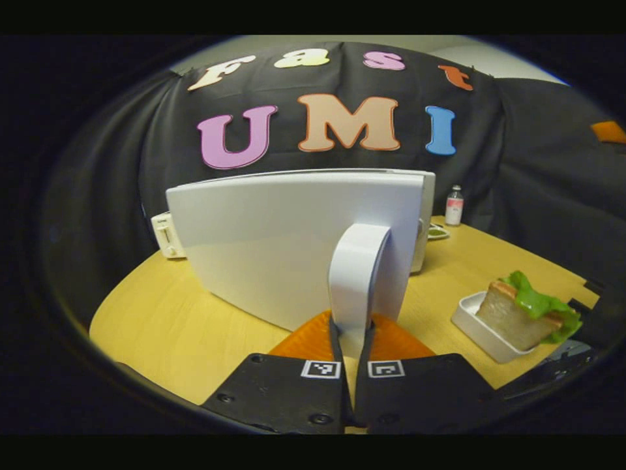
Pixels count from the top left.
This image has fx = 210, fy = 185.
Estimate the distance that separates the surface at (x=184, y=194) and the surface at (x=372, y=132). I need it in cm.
Somewhere around 63.9 centimeters.

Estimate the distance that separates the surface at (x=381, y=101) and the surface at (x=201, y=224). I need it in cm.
Somewhere around 72.2 centimeters.

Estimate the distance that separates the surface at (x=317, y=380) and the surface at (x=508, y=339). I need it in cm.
Somewhere around 22.4 centimeters.

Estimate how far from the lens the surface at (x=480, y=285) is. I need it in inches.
10.9 inches, roughly.

